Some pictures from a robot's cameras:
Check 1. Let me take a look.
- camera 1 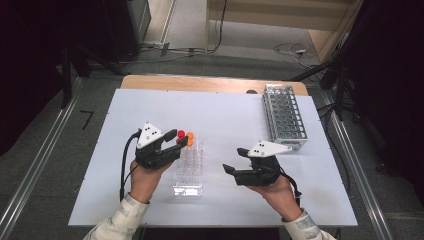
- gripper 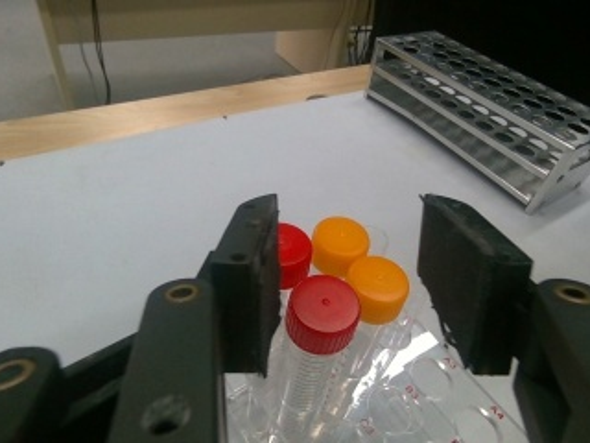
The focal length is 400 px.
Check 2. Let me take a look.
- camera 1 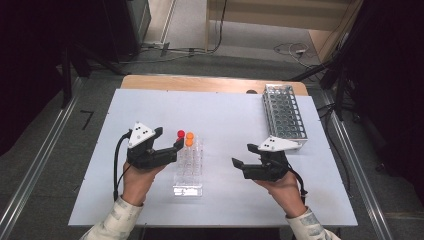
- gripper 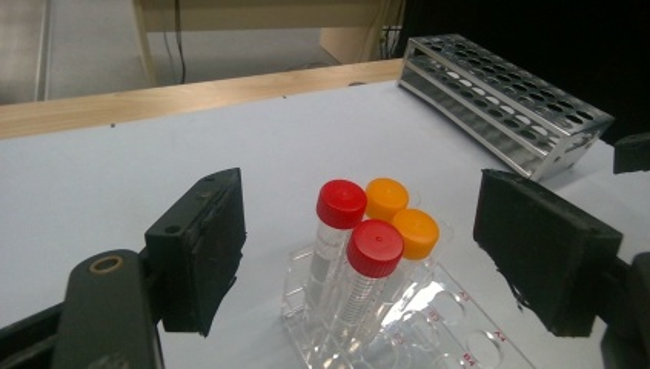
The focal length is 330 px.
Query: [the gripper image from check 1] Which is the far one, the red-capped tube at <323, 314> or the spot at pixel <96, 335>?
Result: the spot at pixel <96, 335>
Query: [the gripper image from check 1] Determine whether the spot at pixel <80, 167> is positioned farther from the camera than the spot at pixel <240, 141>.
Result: nope
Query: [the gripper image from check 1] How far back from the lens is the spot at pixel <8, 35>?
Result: 210.5 cm
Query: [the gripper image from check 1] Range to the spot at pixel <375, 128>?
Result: 44.6 cm
